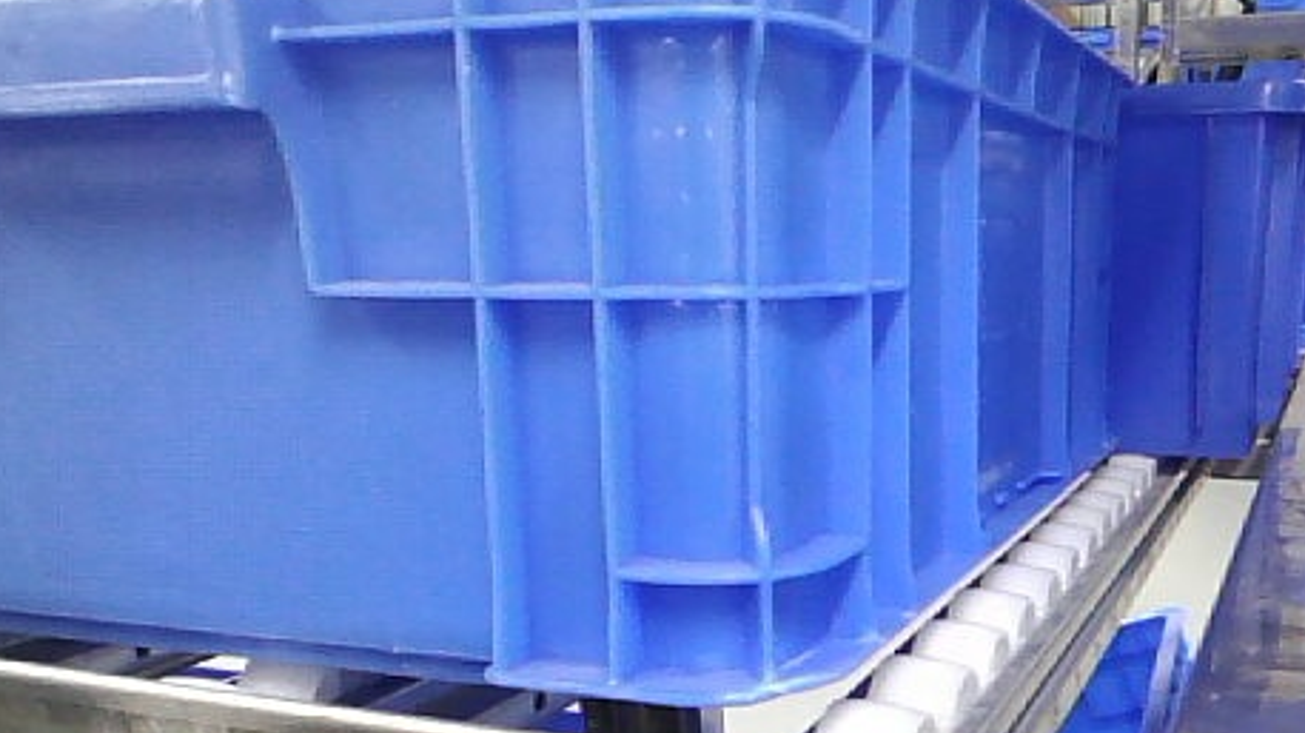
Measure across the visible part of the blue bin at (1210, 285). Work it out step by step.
Real size: about 17.1 cm
Opposite edges: (1202, 453), (1220, 83)
Size in pixels = sqrt((1220 - 1202)^2 + (453 - 83)^2) = 370 px
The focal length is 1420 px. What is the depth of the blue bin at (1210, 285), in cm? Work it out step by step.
Distance = focal length * real size / size in pixels = 1420 * 17.1 / 370 = 65.6 cm
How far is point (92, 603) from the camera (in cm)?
34.4
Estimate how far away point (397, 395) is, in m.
0.30
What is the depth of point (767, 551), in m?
0.28
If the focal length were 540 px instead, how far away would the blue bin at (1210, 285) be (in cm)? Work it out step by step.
Distance = focal length * real size / size in pixels = 540 * 17.1 / 370 = 25.0 cm
